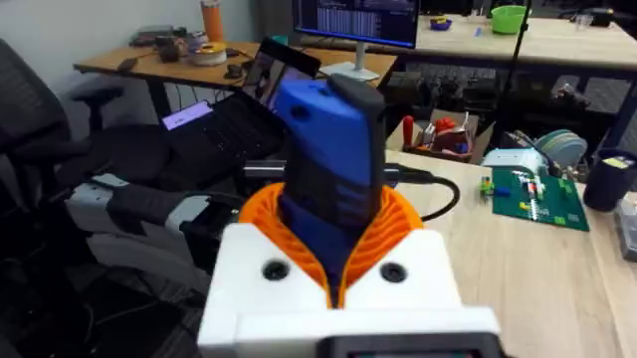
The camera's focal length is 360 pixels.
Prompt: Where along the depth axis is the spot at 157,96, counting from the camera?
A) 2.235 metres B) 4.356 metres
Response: A) 2.235 metres

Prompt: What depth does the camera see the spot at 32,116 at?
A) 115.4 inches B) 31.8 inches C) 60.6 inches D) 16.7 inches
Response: C) 60.6 inches

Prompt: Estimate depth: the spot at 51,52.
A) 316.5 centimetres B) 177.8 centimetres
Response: B) 177.8 centimetres

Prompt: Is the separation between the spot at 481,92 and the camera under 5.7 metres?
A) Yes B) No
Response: A) Yes

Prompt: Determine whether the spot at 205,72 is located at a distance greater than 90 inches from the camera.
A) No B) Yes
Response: A) No

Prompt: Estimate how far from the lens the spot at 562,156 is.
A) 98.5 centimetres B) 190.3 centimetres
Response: A) 98.5 centimetres

